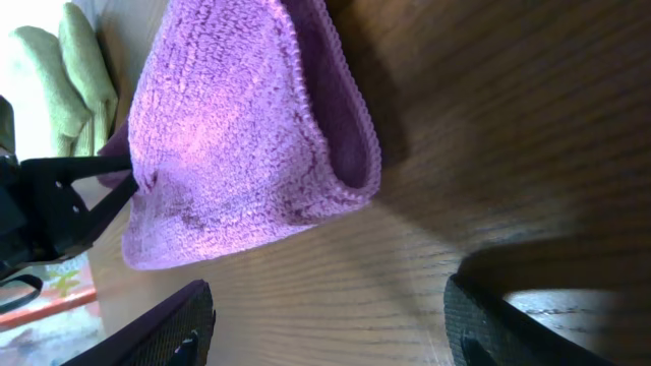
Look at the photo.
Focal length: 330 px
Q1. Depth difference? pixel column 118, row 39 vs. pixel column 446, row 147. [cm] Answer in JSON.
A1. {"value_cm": 21.3}

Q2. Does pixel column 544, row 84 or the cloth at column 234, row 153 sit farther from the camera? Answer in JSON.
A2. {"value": "cloth at column 234, row 153"}

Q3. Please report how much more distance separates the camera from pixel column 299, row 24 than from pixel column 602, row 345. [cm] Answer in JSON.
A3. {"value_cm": 3.8}

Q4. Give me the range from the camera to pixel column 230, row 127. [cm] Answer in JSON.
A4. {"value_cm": 15.0}

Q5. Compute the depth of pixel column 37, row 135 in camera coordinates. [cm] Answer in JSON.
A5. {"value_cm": 36.5}

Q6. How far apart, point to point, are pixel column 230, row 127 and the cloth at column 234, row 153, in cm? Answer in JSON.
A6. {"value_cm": 1.2}

